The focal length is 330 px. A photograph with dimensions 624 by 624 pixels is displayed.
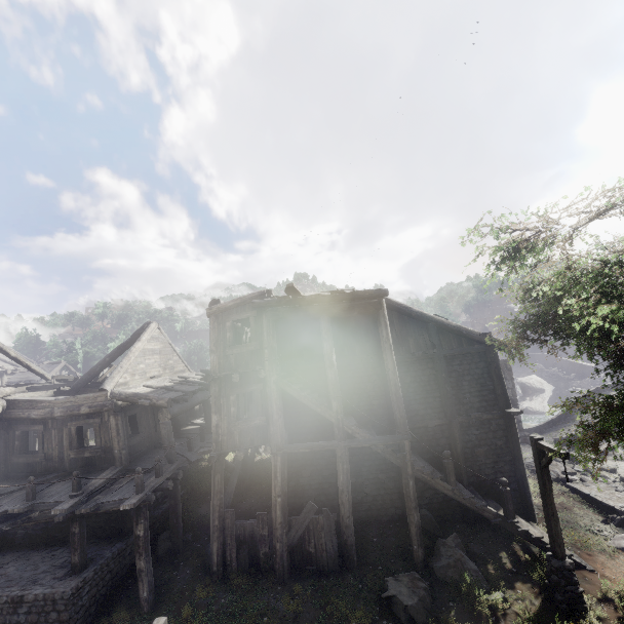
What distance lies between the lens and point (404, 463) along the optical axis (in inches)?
463

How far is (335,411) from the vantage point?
39.7ft

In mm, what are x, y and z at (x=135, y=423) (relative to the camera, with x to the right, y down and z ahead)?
(-7969, 5130, 14949)

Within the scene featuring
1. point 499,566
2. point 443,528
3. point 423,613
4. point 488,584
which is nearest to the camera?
point 423,613

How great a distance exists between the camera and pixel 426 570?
10926 millimetres

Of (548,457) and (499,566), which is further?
(499,566)

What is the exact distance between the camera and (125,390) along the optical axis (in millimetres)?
13792

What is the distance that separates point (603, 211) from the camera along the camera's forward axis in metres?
5.63

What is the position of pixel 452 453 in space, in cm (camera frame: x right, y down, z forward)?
(598, 609, 1382)

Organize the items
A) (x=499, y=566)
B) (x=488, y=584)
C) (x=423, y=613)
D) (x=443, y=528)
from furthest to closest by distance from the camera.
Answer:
(x=443, y=528), (x=499, y=566), (x=488, y=584), (x=423, y=613)

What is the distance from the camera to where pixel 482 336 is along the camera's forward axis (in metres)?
14.6

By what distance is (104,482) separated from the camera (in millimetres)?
11963

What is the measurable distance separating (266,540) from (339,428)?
15.2 ft

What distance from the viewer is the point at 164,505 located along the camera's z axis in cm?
1511

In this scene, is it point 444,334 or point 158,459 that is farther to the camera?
point 444,334

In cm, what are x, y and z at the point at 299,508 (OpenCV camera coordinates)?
(-53, 825, 1356)

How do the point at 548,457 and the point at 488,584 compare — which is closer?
the point at 548,457

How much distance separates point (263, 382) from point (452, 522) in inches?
383

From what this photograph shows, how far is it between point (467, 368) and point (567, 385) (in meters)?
48.6

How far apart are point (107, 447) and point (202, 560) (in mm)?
5758

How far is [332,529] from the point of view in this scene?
1136 centimetres

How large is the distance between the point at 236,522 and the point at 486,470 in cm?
1037

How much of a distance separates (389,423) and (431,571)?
511 cm
